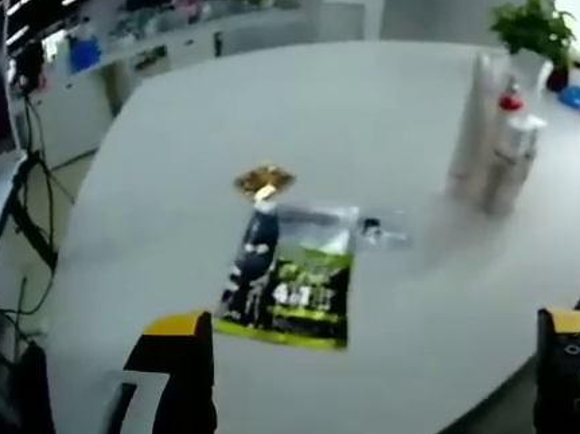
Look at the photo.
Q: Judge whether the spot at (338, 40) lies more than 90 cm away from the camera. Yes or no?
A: yes
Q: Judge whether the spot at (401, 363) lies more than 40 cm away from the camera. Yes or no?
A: no
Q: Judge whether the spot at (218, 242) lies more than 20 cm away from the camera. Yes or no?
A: yes
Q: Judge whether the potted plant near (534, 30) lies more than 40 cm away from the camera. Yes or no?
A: yes
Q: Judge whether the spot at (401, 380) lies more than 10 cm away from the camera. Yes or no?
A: yes
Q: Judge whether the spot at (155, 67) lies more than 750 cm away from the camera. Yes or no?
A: no
